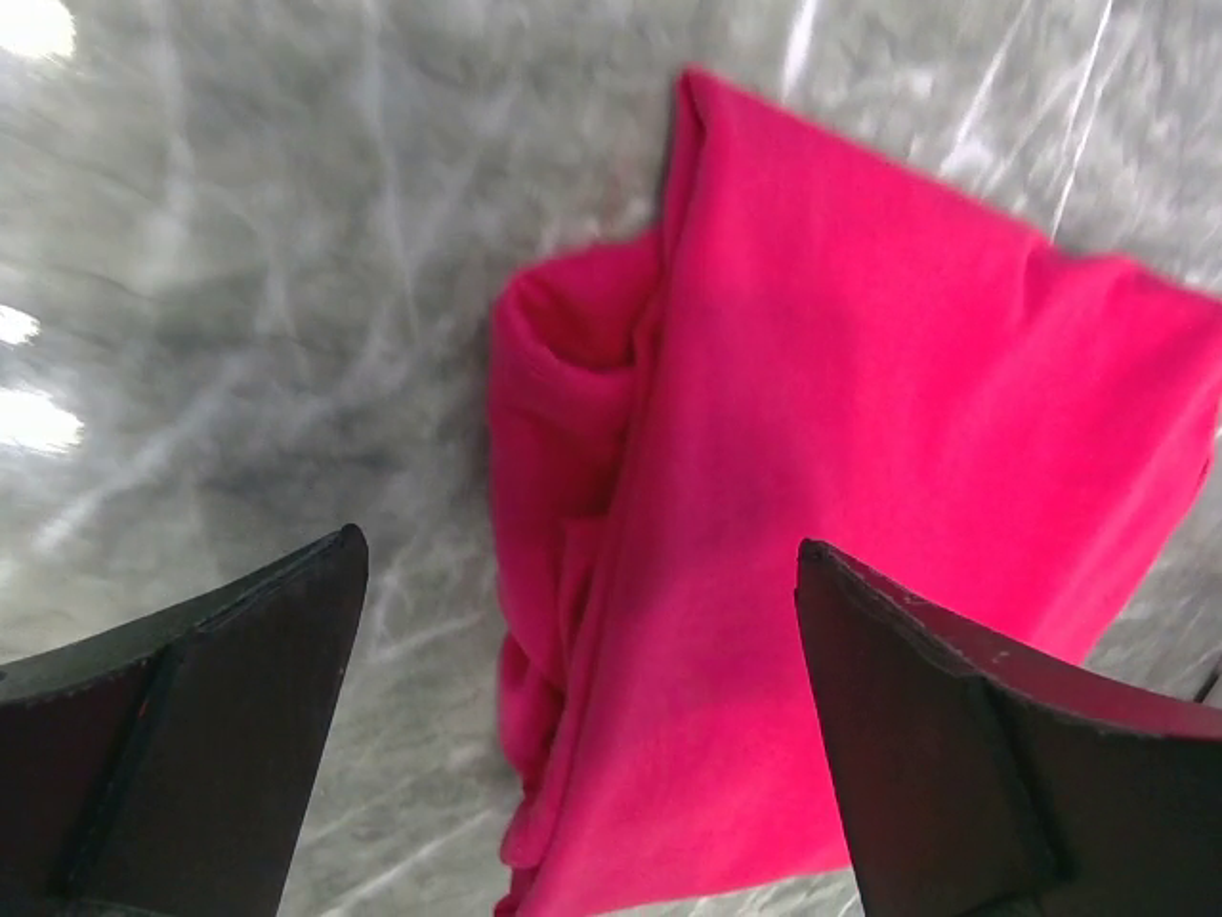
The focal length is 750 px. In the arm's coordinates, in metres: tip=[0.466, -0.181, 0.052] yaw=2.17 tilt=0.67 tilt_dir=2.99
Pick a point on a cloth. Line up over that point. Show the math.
Cloth: pixel (837, 352)
Going straight down, the gripper lands at: (542, 513)
Offset right in the image ~ 0.071 m
Offset up in the image ~ 0.031 m
Image right, in the arm's axes = (cos(yaw), sin(yaw)) = (cos(2.17), sin(2.17)) = (-0.564, 0.826)
Image up, in the arm's axes = (-sin(yaw), cos(yaw)) = (-0.826, -0.564)
Move = offset right * image right + offset up * image up = 0.071 * (-0.564, 0.826) + 0.031 * (-0.826, -0.564) = (-0.066, 0.041) m
Goal = tip + move = (0.466, -0.181) + (-0.066, 0.041) = (0.400, -0.140) m
Length of the move = sqrt((-0.066)**2 + 0.041**2) = 0.078 m
Lined up to begin with (within 0.02 m)? 0.078 >= 0.02, so no
